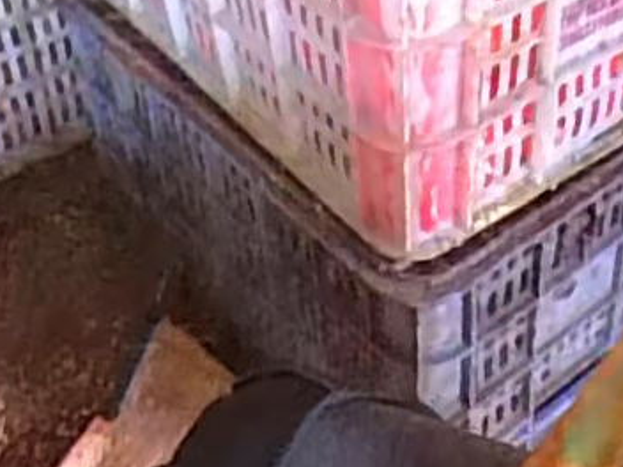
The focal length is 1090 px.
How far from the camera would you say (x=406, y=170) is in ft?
2.110

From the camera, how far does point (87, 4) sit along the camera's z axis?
0.842 metres

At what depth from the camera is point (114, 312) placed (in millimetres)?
950

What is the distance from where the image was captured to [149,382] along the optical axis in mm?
879

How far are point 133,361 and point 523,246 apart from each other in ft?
1.217

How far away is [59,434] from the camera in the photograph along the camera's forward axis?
905 mm

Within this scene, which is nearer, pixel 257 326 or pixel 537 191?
pixel 537 191

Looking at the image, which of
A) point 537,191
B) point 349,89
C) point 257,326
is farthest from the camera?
point 257,326

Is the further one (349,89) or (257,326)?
(257,326)

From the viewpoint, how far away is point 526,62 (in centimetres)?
64.0

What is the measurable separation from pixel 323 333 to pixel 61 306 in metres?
0.270

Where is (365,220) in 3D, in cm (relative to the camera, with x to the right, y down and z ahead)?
(3.5, -0.9, 69.7)

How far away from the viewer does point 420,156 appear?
63.6 centimetres

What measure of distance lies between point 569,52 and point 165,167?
33.8 cm

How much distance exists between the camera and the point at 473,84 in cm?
61.7

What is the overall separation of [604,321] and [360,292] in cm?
24.2

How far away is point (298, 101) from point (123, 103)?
22.7 cm

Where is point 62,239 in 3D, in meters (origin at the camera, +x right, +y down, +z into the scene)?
(-0.218, 0.003, 0.988)

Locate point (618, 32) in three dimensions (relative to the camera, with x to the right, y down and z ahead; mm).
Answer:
(197, -128, 679)

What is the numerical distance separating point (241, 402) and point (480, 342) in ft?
1.048

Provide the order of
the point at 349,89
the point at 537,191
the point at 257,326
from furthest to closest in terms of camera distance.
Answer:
the point at 257,326
the point at 537,191
the point at 349,89

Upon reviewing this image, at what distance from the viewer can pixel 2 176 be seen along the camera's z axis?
3.219 feet
